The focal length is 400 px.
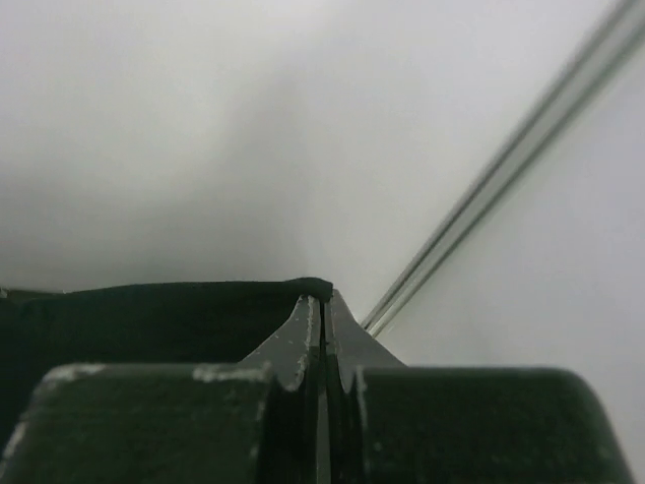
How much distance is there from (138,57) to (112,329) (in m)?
0.243

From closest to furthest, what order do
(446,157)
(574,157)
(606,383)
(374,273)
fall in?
(606,383)
(574,157)
(446,157)
(374,273)

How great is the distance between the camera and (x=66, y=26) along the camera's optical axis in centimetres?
29.4

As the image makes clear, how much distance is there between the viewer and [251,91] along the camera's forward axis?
34.2 cm

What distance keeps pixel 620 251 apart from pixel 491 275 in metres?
0.143

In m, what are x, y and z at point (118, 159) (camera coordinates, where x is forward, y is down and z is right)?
(0.395, -0.082, -0.203)

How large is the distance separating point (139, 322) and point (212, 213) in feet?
0.484

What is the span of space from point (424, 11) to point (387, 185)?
7.10 inches

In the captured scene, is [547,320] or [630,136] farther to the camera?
[547,320]

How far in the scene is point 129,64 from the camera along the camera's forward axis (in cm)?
31.9

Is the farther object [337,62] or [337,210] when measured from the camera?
[337,210]

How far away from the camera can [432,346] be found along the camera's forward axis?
0.517 meters

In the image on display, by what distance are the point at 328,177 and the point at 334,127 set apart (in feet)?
0.213

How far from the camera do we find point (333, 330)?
9.9 cm

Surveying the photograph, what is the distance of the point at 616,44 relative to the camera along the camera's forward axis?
309 mm

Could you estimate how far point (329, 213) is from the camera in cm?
47.1

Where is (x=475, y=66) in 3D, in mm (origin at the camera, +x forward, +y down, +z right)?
(329, -146, 128)

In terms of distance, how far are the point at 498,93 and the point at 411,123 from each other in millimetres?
78

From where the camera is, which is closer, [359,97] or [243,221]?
[359,97]

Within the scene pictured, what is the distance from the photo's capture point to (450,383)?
0.109 feet

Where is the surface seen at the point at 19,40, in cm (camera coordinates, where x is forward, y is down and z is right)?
(30.1, -15.2, -22.8)

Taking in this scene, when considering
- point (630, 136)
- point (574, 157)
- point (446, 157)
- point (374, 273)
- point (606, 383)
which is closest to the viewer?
point (606, 383)

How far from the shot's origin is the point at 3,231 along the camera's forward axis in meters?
0.477
